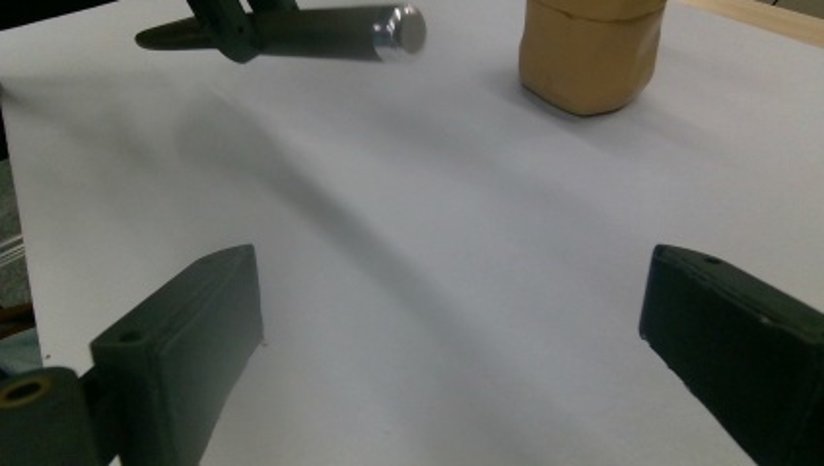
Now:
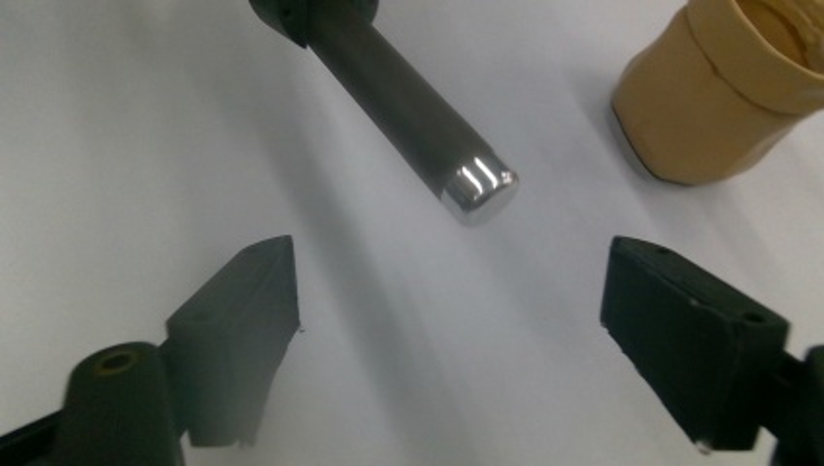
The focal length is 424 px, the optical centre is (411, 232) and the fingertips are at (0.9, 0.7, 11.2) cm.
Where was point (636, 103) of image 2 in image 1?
[535, 70]
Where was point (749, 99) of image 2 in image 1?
[604, 21]
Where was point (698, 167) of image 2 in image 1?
[608, 90]
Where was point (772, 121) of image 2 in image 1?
[636, 27]
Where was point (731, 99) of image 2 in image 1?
[592, 28]
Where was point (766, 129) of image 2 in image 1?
[636, 35]
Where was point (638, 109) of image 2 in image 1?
[539, 73]
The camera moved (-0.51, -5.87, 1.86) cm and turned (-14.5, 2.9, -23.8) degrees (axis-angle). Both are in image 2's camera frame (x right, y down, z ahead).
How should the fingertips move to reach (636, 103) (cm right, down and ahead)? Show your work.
Same point in image 1: (535, 70)
Lens distortion: small
With the camera's turn undone = (535, 70) rotated by (14.5, -2.9, 23.8) degrees = (610, 10)
Parallax in y = 10 - 103 = -93 px
Pixels from centre = 10 - 232 = -222 px
Depth = (focal length · move down - pixels from centre · move ahead) / parallax = (424 · (-5.87) - (-222) · 1.86) / (-93) = (-2488.88 - (-412.92)) / (-93) = -2075.96 / (-93) = 22.3 cm
Right of the camera = (x - centre x) · depth / focal length = (636 - 411) · 22.3 / 424 = 11.8 cm
Down from the camera = (y - centre y) · depth / focal length = (103 - 232) · 22.3 / 424 = -6.8 cm
From the fingertips = (right, down, depth) - fingertips = (11.8, -6.8, 22.3) - (0.9, 0.7, 11.2) = (10.9, -7.5, 11.1) cm
Between the fingers? no
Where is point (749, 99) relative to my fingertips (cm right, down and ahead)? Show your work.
Same point in image 1: (604, 21)
Lens distortion: small
With the camera's turn undone = (604, 21) rotated by (14.5, -2.9, 23.8) degrees = (704, -11)
Parallax in y = -11 - 99 = -110 px
Pixels from centre = -11 - 232 = -243 px
Depth = (focal length · move down - pixels from centre · move ahead) / parallax = (424 · (-5.87) - (-243) · 1.86) / (-110) = (-2488.88 - (-451.98)) / (-110) = -2036.9 / (-110) = 18.5 cm
Right of the camera ≈ 14.9 cm
Down from the camera ≈ -5.9 cm
From the fingertips = (right, down, depth) - fingertips = (14.9, -5.9, 18.5) - (0.9, 0.7, 11.2) = (14.0, -6.6, 7.3) cm
Between the fingers? no
